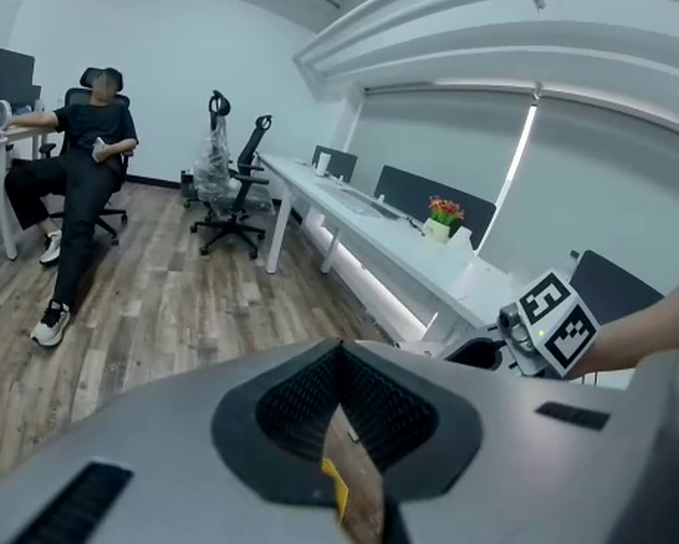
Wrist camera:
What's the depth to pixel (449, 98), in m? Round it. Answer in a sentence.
The z-distance from the camera to pixel (449, 98) is 1.21 m.

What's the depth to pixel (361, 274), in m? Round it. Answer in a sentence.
The z-distance from the camera to pixel (361, 274) is 1.97 m.

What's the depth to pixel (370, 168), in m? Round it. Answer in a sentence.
The z-distance from the camera to pixel (370, 168) is 1.96 m.

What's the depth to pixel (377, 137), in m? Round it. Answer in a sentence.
The z-distance from the camera to pixel (377, 137) is 1.86 m.

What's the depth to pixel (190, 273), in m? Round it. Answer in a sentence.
The z-distance from the camera to pixel (190, 273) is 1.30 m.

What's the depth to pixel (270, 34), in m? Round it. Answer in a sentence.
The z-distance from the camera to pixel (270, 34) is 1.71 m.

